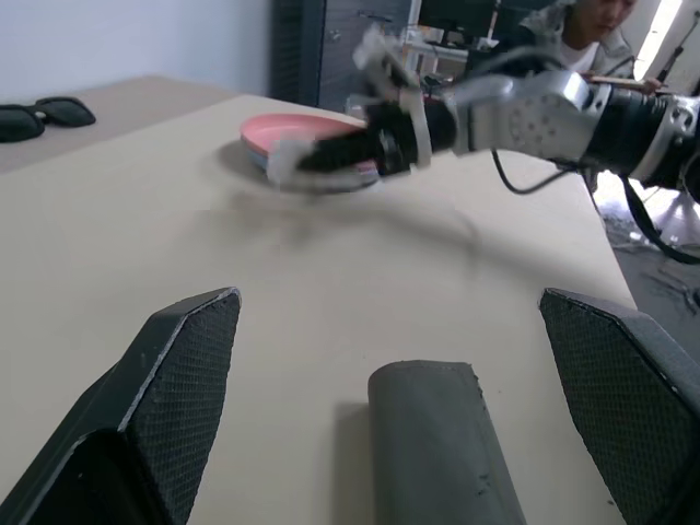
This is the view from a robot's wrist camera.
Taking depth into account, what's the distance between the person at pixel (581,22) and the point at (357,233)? It's about 42.1 in.
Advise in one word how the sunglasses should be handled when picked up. Gently
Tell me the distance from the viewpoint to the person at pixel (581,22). Around 42.6 in.
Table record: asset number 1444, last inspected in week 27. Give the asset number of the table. Asset number 1444
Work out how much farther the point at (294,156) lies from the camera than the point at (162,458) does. 12.6 in farther.
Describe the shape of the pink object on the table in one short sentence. It is round and shallow, like a plate.
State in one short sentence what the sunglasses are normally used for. They are worn to shield the eyes from bright light.
